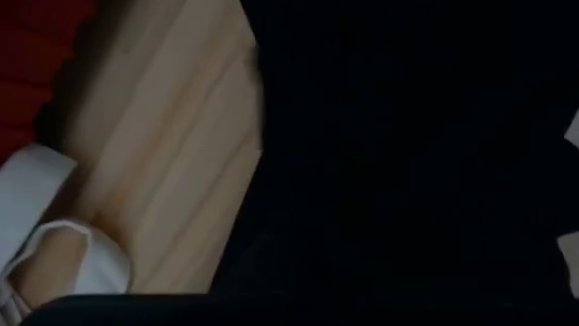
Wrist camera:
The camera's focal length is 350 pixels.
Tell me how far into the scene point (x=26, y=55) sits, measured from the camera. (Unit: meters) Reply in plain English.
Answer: Point (x=26, y=55) sits 0.198 m from the camera.
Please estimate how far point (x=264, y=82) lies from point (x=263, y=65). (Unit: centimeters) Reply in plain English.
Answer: The Euclidean distance from point (x=264, y=82) to point (x=263, y=65) measures 1.0 cm.
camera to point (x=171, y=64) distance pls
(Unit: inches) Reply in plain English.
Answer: The range from the camera to point (x=171, y=64) is 9.5 in.
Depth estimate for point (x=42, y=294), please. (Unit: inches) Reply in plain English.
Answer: The z-distance from the camera to point (x=42, y=294) is 10.2 in.
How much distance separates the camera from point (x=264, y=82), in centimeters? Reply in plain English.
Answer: The camera is separated from point (x=264, y=82) by 21.8 cm.
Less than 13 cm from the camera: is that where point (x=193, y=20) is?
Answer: No
